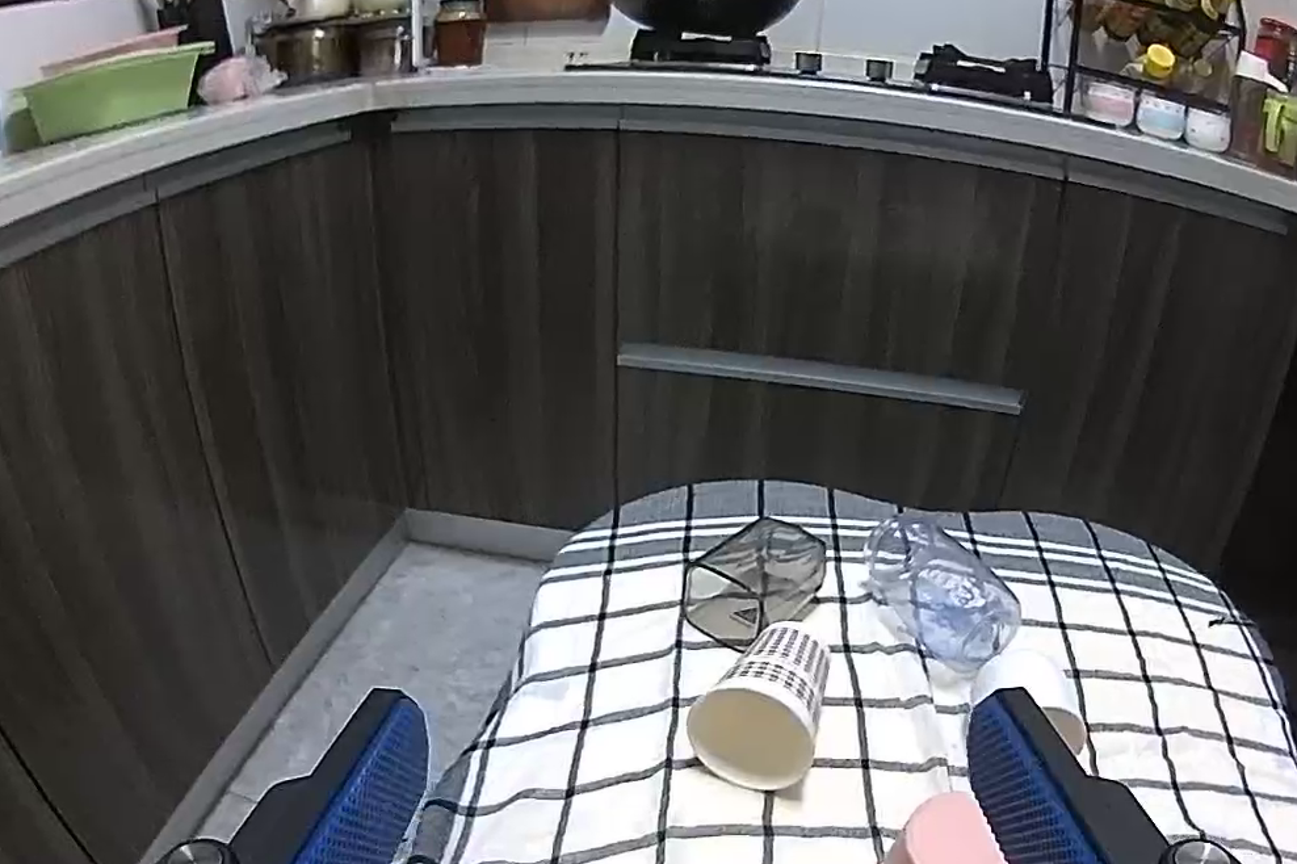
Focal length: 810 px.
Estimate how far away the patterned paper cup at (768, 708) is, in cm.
44.9
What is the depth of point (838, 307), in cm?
107.8
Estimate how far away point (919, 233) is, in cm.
100.4
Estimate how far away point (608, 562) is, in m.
0.631
